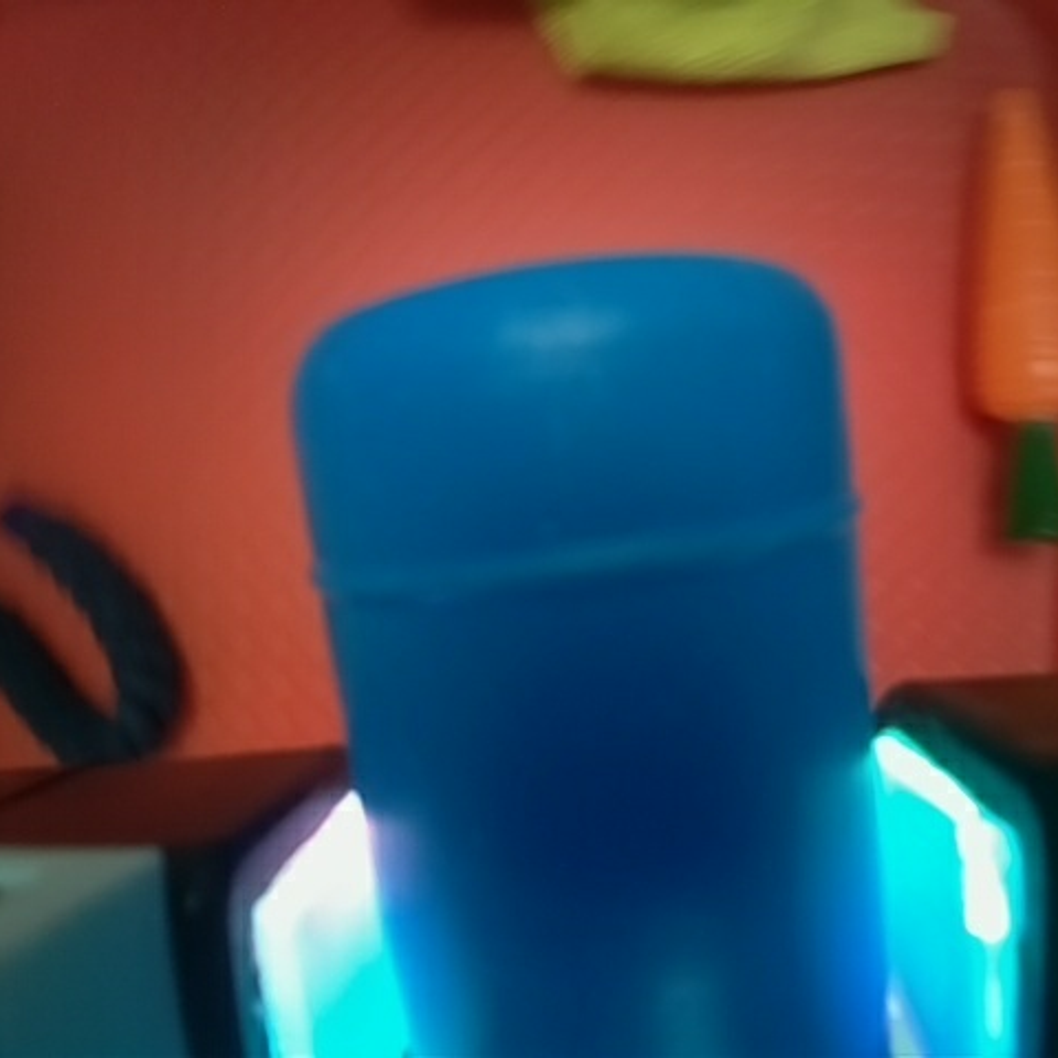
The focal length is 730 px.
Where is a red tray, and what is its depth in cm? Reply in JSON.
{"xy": [197, 181], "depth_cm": 18.5}
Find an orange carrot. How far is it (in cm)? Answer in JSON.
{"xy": [1034, 358], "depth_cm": 16.7}
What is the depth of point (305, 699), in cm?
18.7
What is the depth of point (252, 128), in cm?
18.5
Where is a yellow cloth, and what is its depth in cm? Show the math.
Location: (702, 42)
Opposite edges: (547, 41), (946, 41)
Apparent size = 946 − 547 = 399 px
Actual size ≈ 10.7 cm
Depth = focal length × actual size ÷ apparent size = 730 × 10.7 ÷ 399 = 19.6 cm
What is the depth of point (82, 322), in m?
0.18
